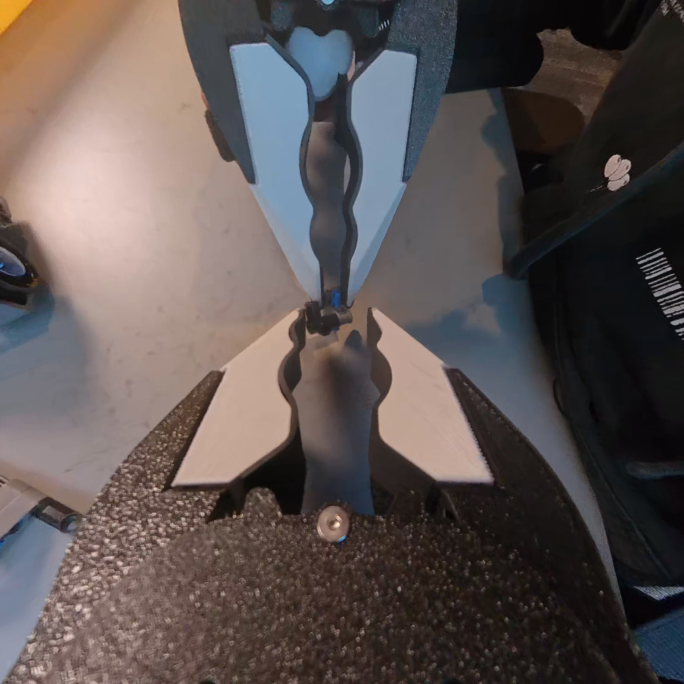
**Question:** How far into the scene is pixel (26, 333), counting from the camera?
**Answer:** The depth of pixel (26, 333) is 5.5 in.

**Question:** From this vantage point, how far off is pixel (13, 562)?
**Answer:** Judging by eye, pixel (13, 562) is 4.6 in from the camera.

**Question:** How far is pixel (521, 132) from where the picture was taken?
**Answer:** From the viewpoint of this photo, pixel (521, 132) is 13.4 in away.

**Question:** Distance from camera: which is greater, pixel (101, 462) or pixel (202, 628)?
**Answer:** Checking pixel (101, 462) against pixel (202, 628), the farther from the camera turns out to be pixel (101, 462).

